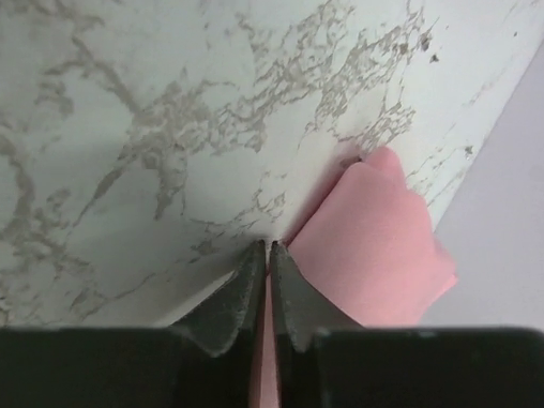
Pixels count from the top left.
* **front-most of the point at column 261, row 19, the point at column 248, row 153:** point at column 261, row 19
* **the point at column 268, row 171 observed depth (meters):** 0.130
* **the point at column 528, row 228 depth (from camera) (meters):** 0.374
